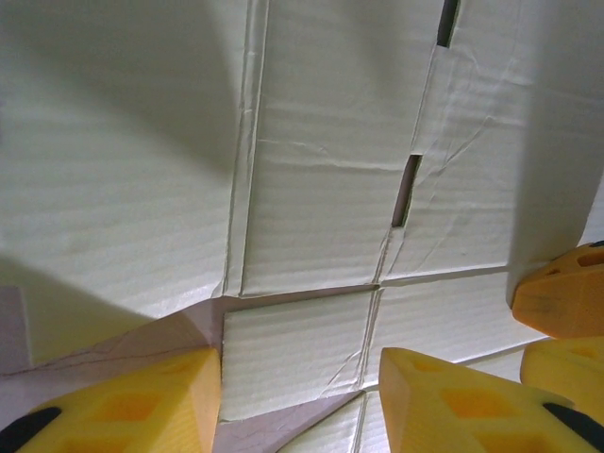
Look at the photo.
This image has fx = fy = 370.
**Checking: how far is the spot at column 318, row 42 from the spot at column 36, row 175? (Unit: centimetres) Round it.**
6 cm

**Tell me the distance from the camera to the spot at column 254, row 163. (Unit: centimetres) Round it.**
8 cm

**Can you estimate how far the spot at column 202, row 293 is from the spot at column 254, row 163? (Unit: centimetres) Round it.**
3 cm

**what depth is the spot at column 546, row 169 at
(Unit: centimetres) Round it.**
12 cm

**how far between the spot at column 66, row 209 and the spot at column 347, row 279
(Unit: centimetres) Round it.**
7 cm

**Tell me the distance from the camera to the spot at column 318, row 42. (Unit: centimetres) Round it.**
8 cm

